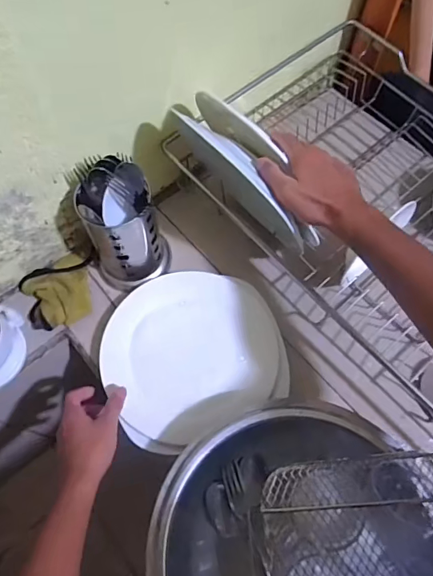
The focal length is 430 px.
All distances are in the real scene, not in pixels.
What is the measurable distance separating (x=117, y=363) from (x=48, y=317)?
0.133 metres

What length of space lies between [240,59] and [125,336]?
0.549m

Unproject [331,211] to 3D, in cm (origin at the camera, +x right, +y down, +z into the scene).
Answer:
(12.2, -8.1, 45.6)

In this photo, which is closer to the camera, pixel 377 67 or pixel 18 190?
pixel 18 190

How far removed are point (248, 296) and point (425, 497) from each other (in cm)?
33.0

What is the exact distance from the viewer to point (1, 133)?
471mm

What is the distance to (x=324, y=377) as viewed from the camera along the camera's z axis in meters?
0.624

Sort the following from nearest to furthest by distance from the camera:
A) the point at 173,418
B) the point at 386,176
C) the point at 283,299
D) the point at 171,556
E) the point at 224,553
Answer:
the point at 171,556 → the point at 224,553 → the point at 173,418 → the point at 283,299 → the point at 386,176

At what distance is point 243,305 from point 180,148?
0.957ft

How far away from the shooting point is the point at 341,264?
2.070 feet

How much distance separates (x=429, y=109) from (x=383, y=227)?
0.458m

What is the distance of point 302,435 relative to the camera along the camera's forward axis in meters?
0.572

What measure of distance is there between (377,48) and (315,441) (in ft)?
2.286

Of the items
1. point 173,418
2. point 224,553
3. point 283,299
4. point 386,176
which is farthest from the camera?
point 386,176

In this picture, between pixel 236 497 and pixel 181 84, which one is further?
pixel 181 84

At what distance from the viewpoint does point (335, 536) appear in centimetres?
48.1

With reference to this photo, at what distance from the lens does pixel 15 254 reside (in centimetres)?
62.4

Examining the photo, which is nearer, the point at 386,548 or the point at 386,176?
the point at 386,548

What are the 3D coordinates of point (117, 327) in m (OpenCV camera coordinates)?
(-0.146, 0.058, 0.630)

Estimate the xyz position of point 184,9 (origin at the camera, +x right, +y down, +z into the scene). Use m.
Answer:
(-0.058, -0.508, 0.777)

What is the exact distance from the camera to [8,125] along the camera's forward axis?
468mm

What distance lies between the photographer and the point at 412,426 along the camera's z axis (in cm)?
59.6

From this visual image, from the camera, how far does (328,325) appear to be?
65.3cm
